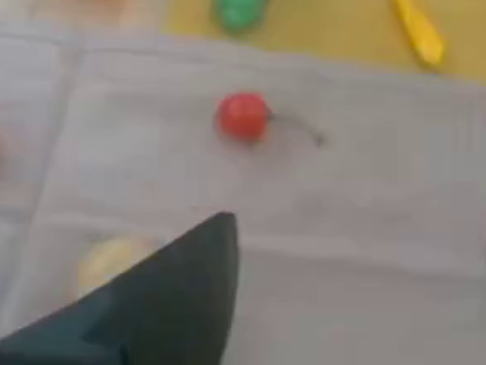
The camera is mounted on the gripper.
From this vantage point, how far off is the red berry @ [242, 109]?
Roughly 26.6 cm
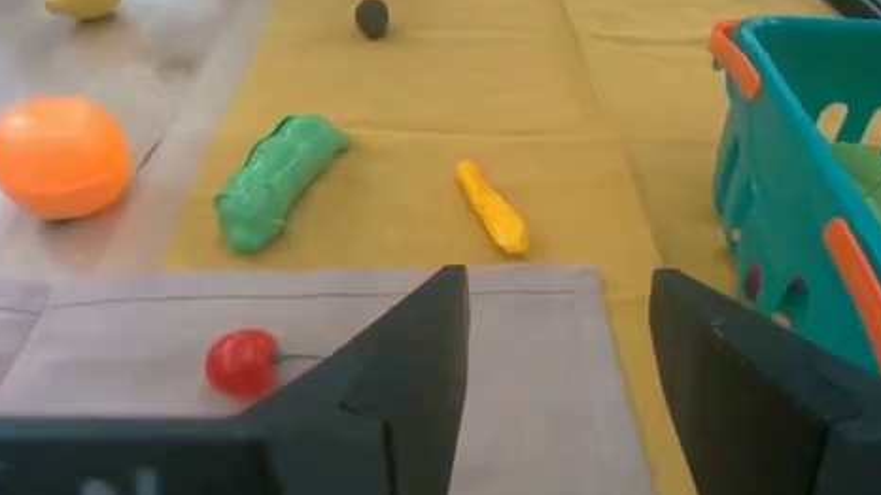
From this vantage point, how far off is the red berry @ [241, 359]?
Roughly 21.7 cm
